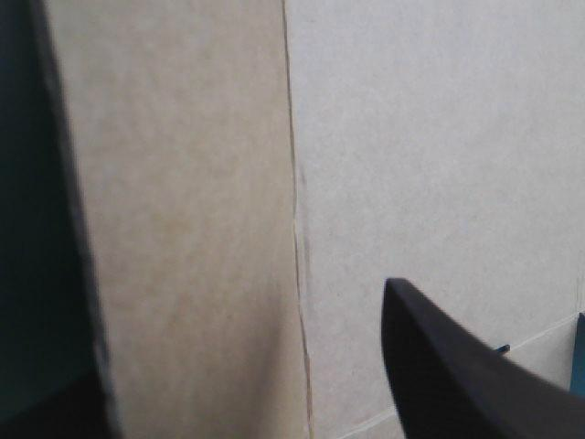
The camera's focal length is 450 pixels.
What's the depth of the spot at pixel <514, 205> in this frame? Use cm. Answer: 23.7 cm
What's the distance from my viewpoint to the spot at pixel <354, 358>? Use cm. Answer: 19.7 cm
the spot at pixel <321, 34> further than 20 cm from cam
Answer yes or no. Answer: no
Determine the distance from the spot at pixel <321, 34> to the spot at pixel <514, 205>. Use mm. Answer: 144 mm
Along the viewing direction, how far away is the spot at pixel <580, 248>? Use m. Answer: 0.279 m
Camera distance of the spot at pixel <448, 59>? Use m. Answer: 0.195 m
